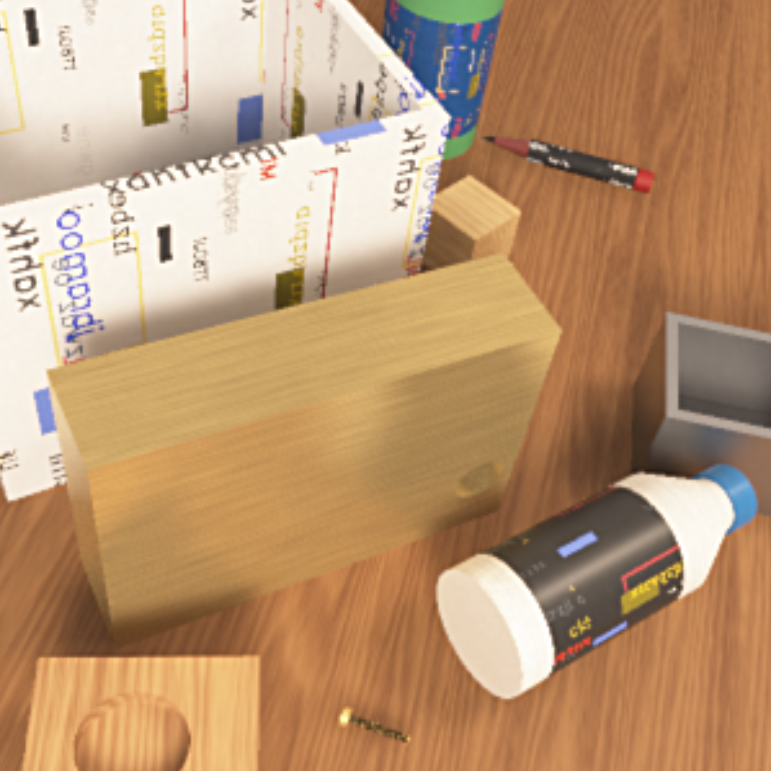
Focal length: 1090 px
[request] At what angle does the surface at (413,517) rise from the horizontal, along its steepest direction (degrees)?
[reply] approximately 90°
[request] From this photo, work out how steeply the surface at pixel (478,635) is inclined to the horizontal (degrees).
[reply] approximately 90°
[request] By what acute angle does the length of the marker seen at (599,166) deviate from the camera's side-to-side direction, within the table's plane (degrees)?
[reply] approximately 15°
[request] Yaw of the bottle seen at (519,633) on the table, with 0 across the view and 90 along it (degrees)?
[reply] approximately 33°
